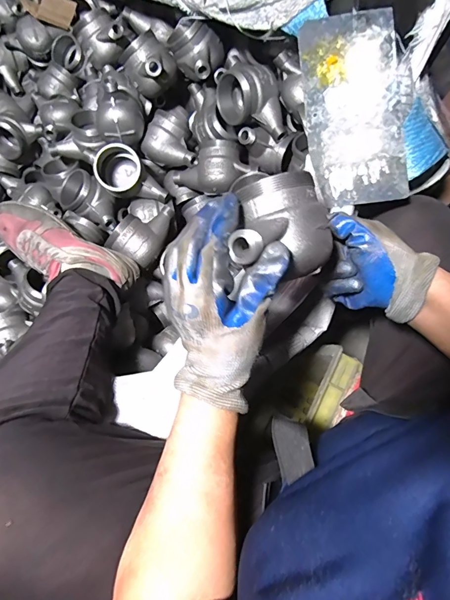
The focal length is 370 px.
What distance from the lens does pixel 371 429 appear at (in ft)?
1.086

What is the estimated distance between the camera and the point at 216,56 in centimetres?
62.8

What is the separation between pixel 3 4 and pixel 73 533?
1.035 meters

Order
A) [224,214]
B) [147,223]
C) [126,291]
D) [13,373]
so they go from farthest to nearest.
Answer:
[147,223] → [126,291] → [13,373] → [224,214]

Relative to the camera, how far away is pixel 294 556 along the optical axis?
20.5 cm

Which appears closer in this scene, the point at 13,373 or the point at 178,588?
the point at 178,588

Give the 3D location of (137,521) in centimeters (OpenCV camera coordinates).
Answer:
(-6.8, 17.3, 28.9)

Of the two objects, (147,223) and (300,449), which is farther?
(147,223)

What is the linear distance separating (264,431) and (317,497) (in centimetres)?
74.7

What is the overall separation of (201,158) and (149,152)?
0.355ft

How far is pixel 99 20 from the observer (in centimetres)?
66.7

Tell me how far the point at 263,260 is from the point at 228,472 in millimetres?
167

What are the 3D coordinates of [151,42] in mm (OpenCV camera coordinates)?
(-122, -425, 613)

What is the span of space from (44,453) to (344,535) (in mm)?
231

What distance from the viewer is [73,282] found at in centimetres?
50.1

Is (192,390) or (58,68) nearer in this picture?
(192,390)

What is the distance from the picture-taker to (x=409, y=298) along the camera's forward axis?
345 millimetres

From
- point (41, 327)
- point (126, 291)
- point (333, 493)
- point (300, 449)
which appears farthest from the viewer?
point (126, 291)

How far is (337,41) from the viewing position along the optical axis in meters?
0.466

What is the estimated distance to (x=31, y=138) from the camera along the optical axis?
781 mm

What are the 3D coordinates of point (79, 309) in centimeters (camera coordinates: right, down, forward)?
(-18.3, 1.2, 46.7)

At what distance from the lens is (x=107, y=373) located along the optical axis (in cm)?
44.8

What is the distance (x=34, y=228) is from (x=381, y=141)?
0.493 meters
